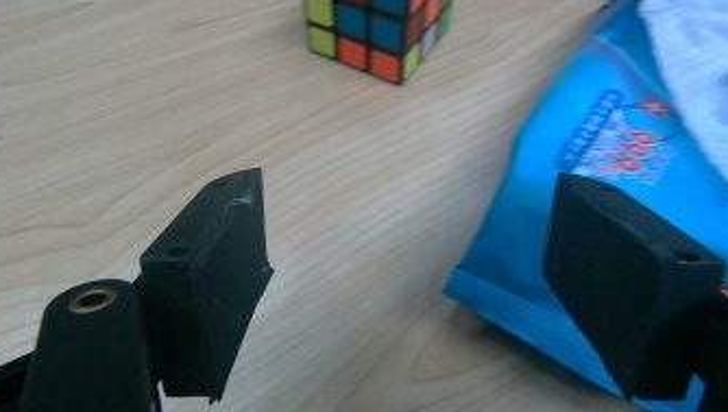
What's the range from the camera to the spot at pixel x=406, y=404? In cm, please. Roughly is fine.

15 cm

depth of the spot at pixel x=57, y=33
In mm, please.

263 mm

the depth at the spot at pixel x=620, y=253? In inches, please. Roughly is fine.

3 in

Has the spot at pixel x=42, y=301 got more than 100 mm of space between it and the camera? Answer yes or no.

yes

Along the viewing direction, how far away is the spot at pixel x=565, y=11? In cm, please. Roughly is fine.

27 cm

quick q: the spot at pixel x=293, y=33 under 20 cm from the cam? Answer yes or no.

no

